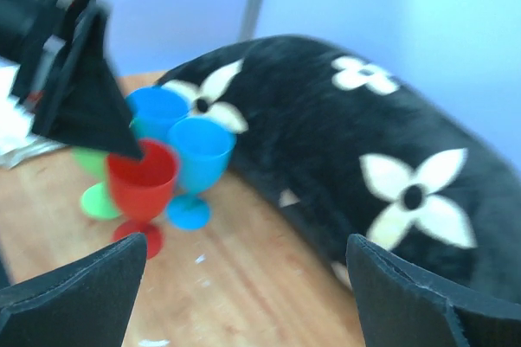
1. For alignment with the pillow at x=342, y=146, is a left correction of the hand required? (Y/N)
N
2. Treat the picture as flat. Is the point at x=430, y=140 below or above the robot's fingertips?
above
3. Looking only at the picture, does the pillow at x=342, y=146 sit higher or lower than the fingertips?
higher
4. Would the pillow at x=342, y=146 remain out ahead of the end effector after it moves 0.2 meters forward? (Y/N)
Y
